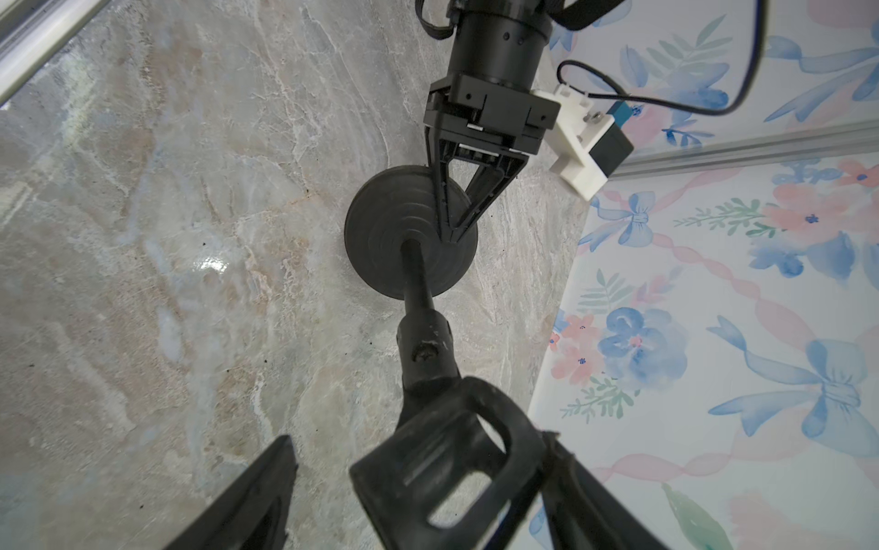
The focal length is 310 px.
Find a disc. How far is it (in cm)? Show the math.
Pixel: (392, 212)
Edge pixels: (363, 185), (448, 288)
Span in pixels = sqrt((448 - 363)^2 + (288 - 185)^2) = 134 px
Physical span ≈ 10.7 cm
Distance = focal length * physical span / span in pixels = 310 * 10.7 / 134 = 24.8 cm
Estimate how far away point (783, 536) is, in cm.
39.4
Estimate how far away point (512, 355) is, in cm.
54.7
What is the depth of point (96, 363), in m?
0.193
